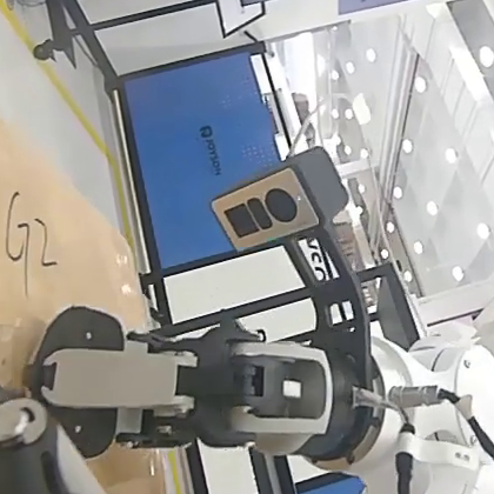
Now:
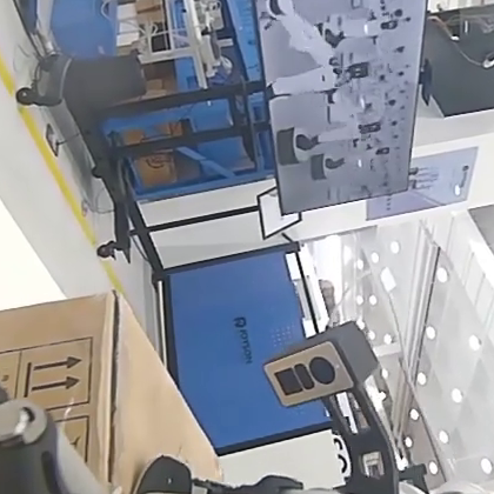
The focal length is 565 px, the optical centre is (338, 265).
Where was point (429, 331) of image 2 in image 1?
[406, 144]
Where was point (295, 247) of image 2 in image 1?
[261, 48]
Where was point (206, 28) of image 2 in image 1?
out of view
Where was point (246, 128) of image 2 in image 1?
out of view
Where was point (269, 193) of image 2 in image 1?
out of view
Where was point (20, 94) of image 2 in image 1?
out of view
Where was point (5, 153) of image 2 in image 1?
out of view
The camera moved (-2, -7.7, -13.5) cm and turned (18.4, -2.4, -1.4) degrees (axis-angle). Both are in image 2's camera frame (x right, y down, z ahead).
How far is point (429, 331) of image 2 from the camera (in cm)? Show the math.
Same point in image 1: (406, 144)
Lens distortion: small
With the camera's turn undone = (406, 144) rotated by (-18.4, 2.4, 1.4) degrees = (430, 329)
Shift in y = 329 - 331 = -2 px, too small to triangulate
Depth by eye ~ 866.4 cm
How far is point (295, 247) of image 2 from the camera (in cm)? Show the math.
Same point in image 1: (261, 48)
Lens distortion: small
With the camera's turn undone = (261, 48) rotated by (-18.4, 2.4, 1.4) degrees = (292, 238)
Shift in y = 238 - 247 = -9 px, too small to triangulate
Depth by eye ~ 437.2 cm
